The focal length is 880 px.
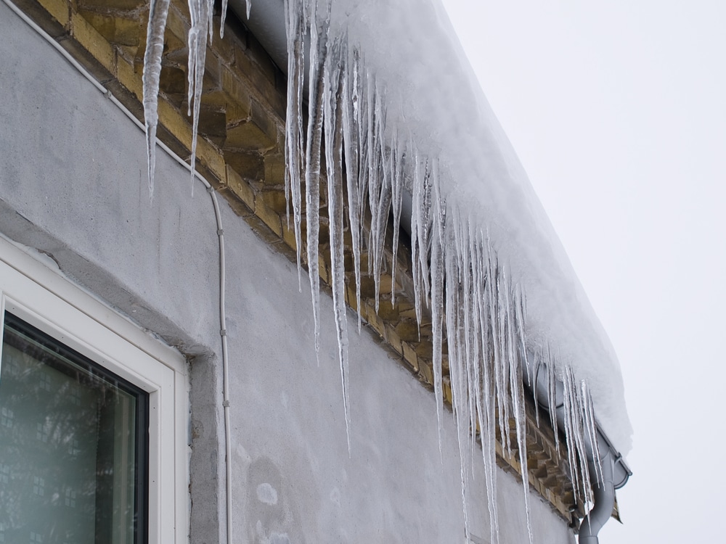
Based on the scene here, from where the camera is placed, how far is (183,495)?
1.87 m

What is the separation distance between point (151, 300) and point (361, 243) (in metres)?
0.91

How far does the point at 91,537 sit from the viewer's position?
166 cm

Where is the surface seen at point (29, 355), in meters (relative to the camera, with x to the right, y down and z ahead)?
(-0.62, 0.15, 1.62)

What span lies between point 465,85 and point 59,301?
43.5 inches

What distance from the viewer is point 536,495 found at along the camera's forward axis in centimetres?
463

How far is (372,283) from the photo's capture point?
2.88 meters

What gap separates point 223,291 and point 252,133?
396 millimetres

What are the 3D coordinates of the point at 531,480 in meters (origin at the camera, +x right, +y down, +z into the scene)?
(0.87, 1.08, 4.54)

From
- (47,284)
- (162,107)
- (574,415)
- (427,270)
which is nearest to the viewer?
(47,284)

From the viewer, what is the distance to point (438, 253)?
8.64 feet

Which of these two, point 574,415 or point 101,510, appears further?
point 574,415

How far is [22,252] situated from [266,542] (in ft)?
2.85

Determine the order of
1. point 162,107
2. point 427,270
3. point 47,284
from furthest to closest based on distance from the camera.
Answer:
point 427,270, point 162,107, point 47,284

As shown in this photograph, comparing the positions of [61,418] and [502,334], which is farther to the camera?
[502,334]

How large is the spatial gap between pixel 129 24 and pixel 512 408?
2.56 metres

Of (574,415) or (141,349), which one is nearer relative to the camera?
(141,349)

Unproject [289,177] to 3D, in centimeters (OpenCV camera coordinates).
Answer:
(-19, -25, 229)

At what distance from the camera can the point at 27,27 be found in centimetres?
168

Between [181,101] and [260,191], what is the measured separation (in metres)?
0.40

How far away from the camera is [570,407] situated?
12.5ft

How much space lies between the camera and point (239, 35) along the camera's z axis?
209 cm

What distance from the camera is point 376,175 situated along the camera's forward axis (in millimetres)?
2303
